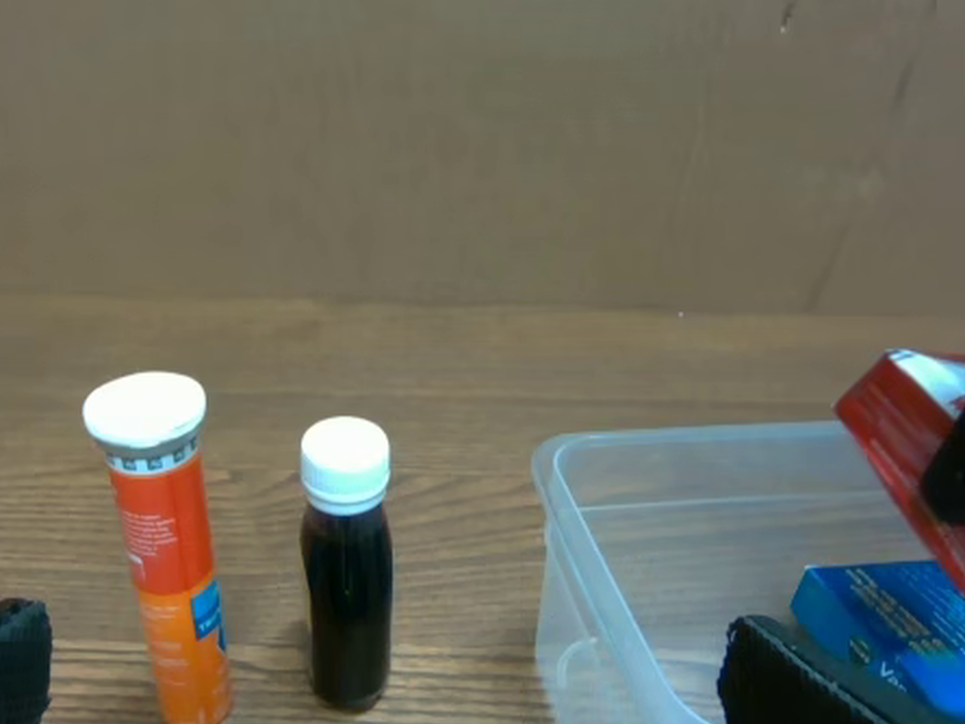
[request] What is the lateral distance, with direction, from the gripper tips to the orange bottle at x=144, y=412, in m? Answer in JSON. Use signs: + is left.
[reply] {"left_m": 0.068}
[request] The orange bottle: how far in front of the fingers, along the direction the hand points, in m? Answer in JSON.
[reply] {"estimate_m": 0.105}
